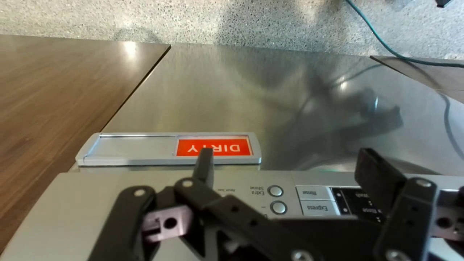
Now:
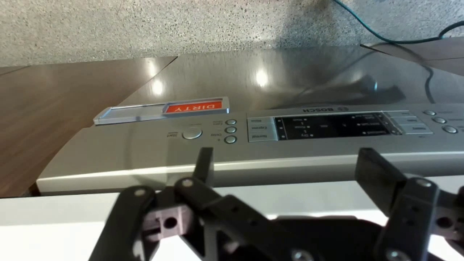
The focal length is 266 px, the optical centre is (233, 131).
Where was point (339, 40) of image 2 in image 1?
[347, 47]
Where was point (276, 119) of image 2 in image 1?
[334, 191]
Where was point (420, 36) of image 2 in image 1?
[427, 53]
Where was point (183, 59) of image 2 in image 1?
[176, 49]
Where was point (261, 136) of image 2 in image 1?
hidden
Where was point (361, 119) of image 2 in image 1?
hidden
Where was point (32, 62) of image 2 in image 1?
out of view
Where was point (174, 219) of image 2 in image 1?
on the gripper
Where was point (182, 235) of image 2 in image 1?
on the gripper
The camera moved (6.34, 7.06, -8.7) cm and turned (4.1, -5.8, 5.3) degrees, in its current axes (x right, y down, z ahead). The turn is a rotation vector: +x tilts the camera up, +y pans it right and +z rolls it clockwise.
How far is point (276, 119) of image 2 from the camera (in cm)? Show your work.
Match in image 1: (334, 191)
Lens distortion: small
Without the rotation = (334, 191) rotated by (-4.1, 5.8, -5.3) degrees = (375, 203)
Disparity in x = 375 - 276 = 99 px
Pixels from centre = 375 - 233 = 142 px
Depth = (focal length · move right - pixels from centre · move ahead) / disparity = (266 · 6.34 - 142 · (-8.7)) / 99 = (1686.44 - (-1235.4)) / 99 = 2921.84 / 99 = 29.5 cm
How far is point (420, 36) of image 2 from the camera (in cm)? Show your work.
Match in image 1: (427, 53)
Lens distortion: small
Without the rotation = (427, 53) rotated by (-4.1, 5.8, -5.3) degrees = (459, 48)
Disparity in x = 459 - 420 = 39 px
Pixels from centre = 459 - 233 = 226 px
Depth = (focal length · move right - pixels from centre · move ahead) / disparity = (266 · 6.34 - 226 · (-8.7)) / 39 = (1686.44 - (-1966.2)) / 39 = 3652.64 / 39 = 93.7 cm
